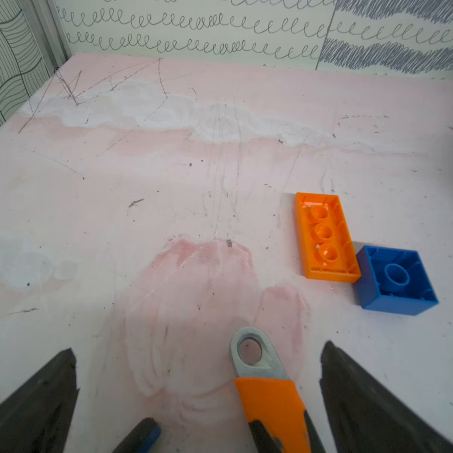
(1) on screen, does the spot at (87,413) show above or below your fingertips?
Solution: Below
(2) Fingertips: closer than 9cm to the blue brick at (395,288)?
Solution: Nope
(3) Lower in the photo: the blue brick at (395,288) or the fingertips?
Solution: The fingertips
